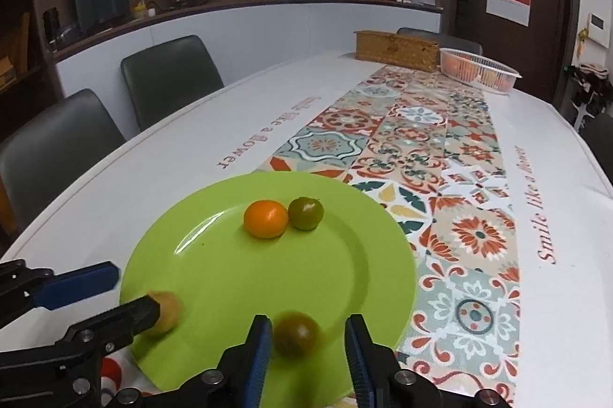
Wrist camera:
**Hey, how wide's the tan-orange round fruit seen at (266, 219)? Round it.**
Looks like 4 centimetres.

**What distance is the tan-orange round fruit seen at (266, 219) from the camera at? Round it.**
It's about 22 centimetres away.

**What distance separates the green plate seen at (344, 268) from the camera? Round it.**
21 centimetres.

